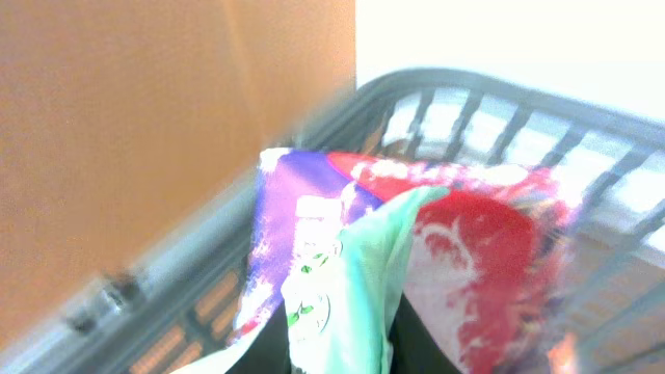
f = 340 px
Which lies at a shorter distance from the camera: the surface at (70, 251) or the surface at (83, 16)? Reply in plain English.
The surface at (83, 16) is nearer the lens.
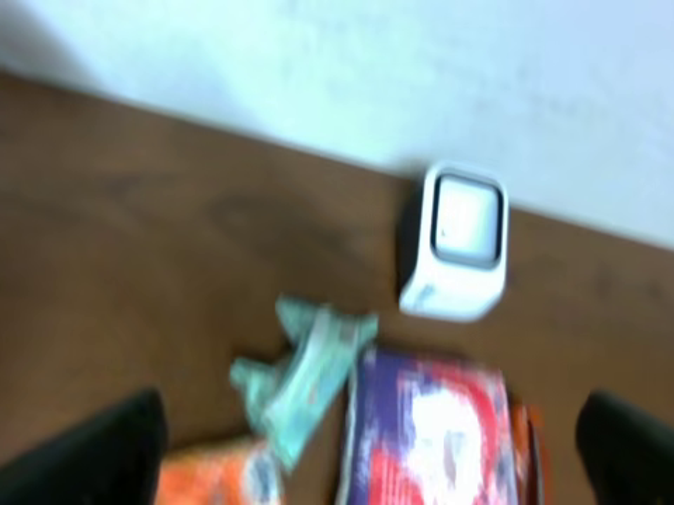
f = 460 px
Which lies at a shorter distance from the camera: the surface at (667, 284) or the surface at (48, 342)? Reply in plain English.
The surface at (48, 342) is nearer the lens.
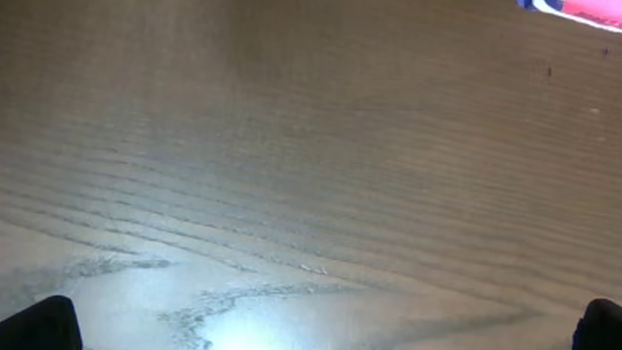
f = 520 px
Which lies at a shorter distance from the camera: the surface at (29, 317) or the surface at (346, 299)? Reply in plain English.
The surface at (29, 317) is nearer the lens.
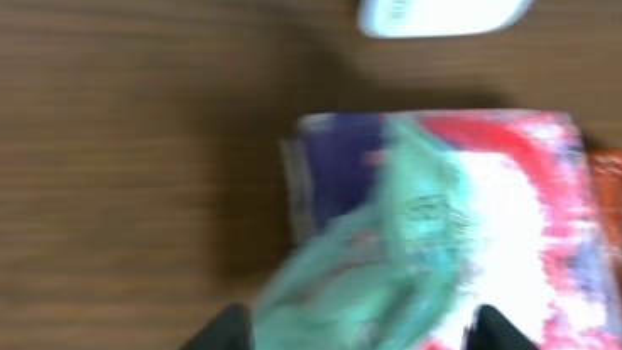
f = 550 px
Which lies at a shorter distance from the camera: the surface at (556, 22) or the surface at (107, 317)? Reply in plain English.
The surface at (107, 317) is nearer the lens.
